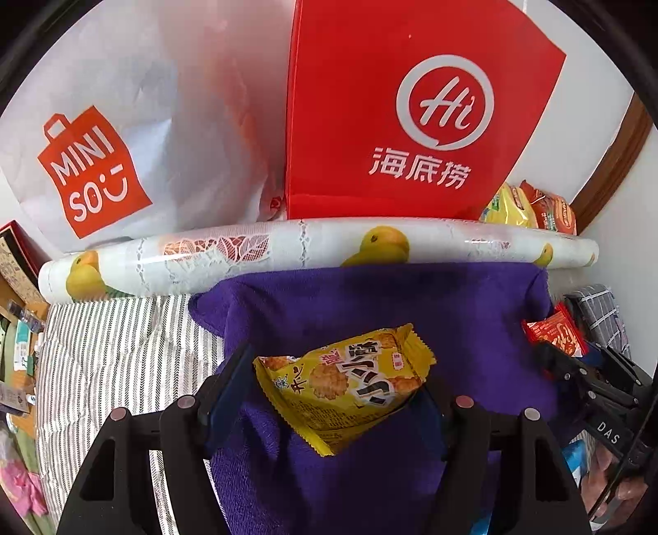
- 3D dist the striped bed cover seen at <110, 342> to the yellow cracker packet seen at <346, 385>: 8.1 inches.
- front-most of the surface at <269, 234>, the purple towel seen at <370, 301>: The surface at <269, 234>.
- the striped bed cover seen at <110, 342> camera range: 6.2 inches.
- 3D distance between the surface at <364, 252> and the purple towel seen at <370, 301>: 1.7 inches.
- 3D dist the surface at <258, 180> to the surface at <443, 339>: 8.3 inches.
